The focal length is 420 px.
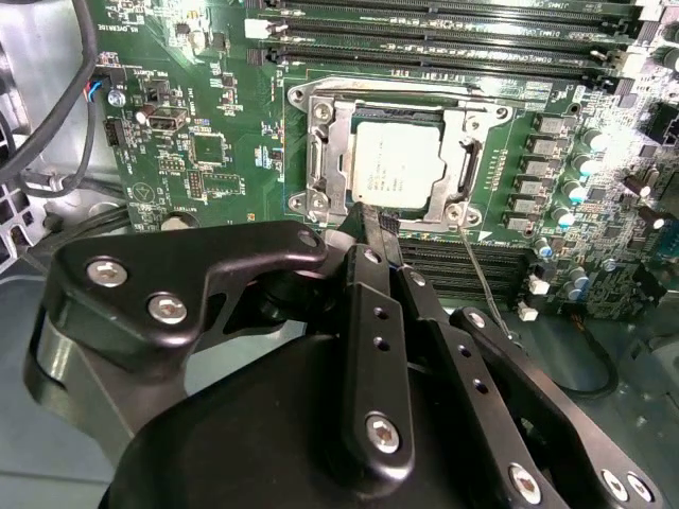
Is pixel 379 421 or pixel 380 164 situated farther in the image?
pixel 380 164

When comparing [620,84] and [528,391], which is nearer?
[528,391]

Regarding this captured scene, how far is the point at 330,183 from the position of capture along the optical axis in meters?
0.210

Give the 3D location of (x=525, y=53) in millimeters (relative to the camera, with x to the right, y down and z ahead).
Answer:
(79, -84, 175)

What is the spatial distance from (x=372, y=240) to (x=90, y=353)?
0.284ft

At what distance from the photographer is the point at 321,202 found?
0.716ft

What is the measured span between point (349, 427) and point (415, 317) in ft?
0.158

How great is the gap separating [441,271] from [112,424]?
202 millimetres

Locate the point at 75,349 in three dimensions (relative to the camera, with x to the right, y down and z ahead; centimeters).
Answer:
(-4.3, 1.6, 6.8)

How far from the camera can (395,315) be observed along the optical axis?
3.74 inches

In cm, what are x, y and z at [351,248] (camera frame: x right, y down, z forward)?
(0.4, -0.1, 12.1)

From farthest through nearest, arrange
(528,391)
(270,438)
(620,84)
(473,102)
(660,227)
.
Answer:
(660,227) > (473,102) > (620,84) > (528,391) > (270,438)

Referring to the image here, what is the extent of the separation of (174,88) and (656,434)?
0.276 meters

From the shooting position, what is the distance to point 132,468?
0.172ft

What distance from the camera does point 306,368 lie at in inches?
3.10

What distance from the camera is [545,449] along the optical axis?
0.091 meters

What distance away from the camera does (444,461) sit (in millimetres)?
72

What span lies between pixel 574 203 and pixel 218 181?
0.185 meters

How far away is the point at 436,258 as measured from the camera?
0.237 metres

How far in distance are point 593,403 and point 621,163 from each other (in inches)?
4.71

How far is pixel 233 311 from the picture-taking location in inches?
4.03

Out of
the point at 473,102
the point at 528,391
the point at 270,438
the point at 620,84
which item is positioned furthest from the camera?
the point at 473,102

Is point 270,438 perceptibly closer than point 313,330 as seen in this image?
Yes
